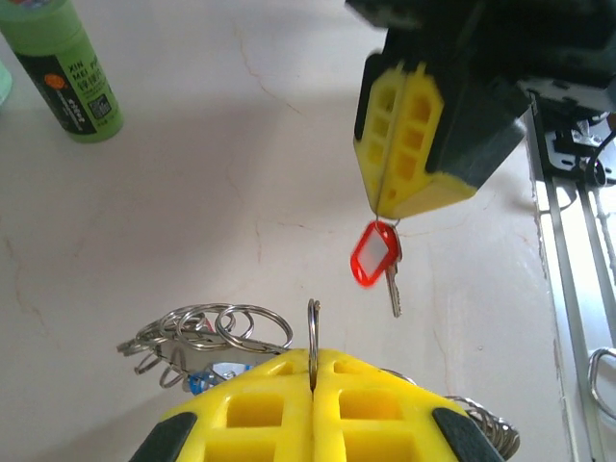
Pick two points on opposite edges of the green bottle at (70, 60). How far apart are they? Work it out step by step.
True size ≈ 4.9 cm
Edges: (32, 80), (94, 49)
Apparent size = √((94 − 32)² + (80 − 49)²) = 69 px
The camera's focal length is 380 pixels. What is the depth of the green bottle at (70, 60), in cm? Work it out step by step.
Depth = focal length × true size / apparent size = 380 × 4.9 / 69 = 27.0 cm
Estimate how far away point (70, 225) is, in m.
0.282
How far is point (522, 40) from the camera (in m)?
0.130
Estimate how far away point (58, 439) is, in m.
0.211
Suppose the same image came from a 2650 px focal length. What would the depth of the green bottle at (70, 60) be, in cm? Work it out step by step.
Depth = focal length × true size / apparent size = 2650 × 4.9 / 69 = 188.2 cm
